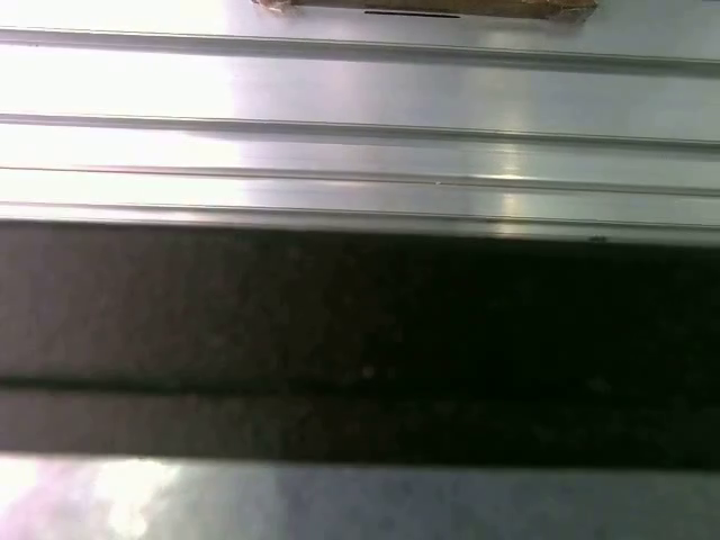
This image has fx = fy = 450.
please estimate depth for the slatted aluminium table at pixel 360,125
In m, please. Seen from the camera, the slatted aluminium table at pixel 360,125 lies at a depth of 0.205 meters.
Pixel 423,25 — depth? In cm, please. Pixel 423,25 lies at roughly 20.6 centimeters from the camera.
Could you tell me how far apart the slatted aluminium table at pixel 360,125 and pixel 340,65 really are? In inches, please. In the real scene, the slatted aluminium table at pixel 360,125 and pixel 340,65 are separated by 1.1 inches, point to point.
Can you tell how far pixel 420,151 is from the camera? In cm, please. From where the picture was taken, pixel 420,151 is about 20.6 centimeters away.
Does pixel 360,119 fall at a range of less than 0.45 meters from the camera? yes
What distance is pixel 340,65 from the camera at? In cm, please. The distance from the camera to pixel 340,65 is 20.4 centimeters.
